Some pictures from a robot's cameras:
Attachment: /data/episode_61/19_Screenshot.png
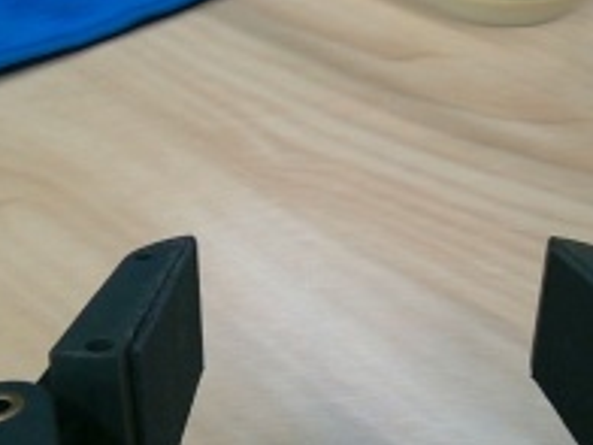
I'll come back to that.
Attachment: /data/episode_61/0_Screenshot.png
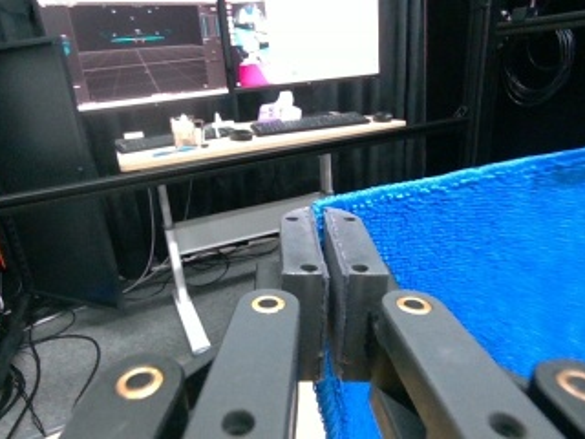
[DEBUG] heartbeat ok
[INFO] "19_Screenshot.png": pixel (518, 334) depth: 14.4 centimetres.
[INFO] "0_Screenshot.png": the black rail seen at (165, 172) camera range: 101.8 centimetres.
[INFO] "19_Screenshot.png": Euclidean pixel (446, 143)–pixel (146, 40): 10.4 centimetres.
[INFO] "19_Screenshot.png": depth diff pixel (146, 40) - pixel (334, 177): 4.3 centimetres.
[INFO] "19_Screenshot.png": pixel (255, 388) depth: 13.7 centimetres.
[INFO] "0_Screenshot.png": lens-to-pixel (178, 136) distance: 122.6 centimetres.
